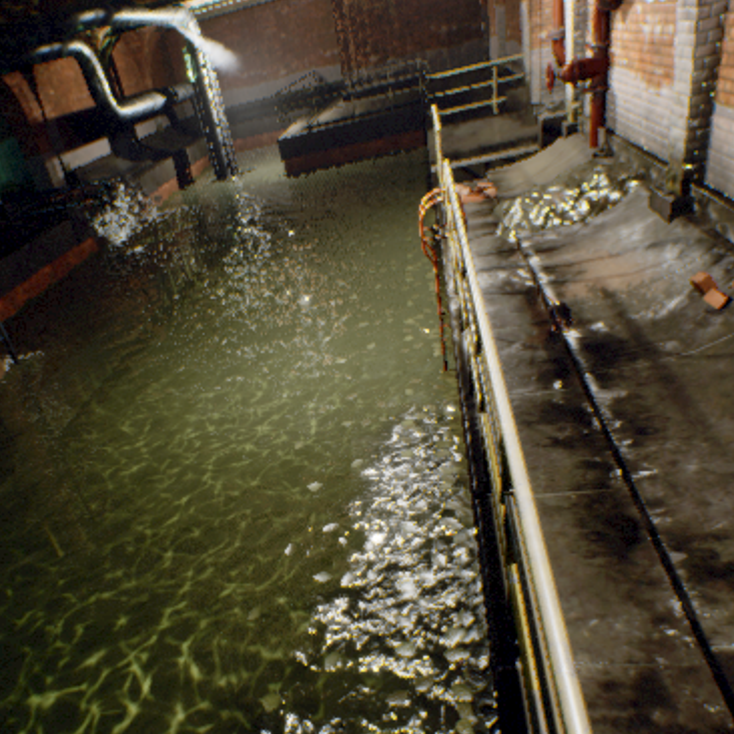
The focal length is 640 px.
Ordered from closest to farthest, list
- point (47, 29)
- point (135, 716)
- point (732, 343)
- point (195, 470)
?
point (732, 343)
point (135, 716)
point (195, 470)
point (47, 29)

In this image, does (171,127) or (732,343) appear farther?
(171,127)

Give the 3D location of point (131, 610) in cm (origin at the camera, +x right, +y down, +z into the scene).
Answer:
(-425, 439, 1059)

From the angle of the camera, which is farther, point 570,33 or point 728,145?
point 570,33

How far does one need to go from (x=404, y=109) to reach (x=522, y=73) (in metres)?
8.22

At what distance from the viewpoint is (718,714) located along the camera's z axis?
257cm

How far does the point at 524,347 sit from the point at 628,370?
1.04 m

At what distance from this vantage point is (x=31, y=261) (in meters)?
15.3

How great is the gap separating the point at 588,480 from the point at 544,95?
507 inches

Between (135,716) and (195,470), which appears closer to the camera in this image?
(135,716)

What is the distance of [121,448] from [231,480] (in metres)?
3.60

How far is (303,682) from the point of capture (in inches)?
347

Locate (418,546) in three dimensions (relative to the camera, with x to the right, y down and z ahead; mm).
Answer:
(808, 3039, 10580)

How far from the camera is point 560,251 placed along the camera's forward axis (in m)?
7.43

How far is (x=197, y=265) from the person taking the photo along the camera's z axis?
27.1 m

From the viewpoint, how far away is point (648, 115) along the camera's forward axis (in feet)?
26.5

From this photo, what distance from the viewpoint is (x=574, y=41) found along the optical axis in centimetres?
1074

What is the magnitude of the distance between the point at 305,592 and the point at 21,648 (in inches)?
200

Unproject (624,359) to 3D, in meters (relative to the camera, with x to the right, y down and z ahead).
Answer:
(1.84, 0.00, 5.05)

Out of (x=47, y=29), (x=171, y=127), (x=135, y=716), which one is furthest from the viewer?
(x=171, y=127)

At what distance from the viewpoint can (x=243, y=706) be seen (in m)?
8.70

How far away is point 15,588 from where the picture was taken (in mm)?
11066

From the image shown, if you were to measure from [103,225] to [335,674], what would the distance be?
52.5 feet
